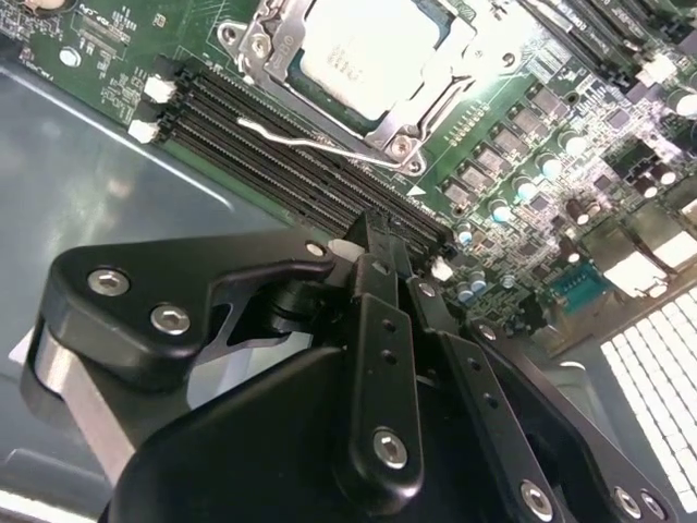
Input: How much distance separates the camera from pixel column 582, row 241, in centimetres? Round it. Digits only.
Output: 21
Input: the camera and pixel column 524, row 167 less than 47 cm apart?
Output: yes
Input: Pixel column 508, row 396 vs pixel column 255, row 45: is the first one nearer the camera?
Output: yes
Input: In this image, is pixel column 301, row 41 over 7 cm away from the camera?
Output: yes
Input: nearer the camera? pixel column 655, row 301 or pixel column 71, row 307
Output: pixel column 71, row 307
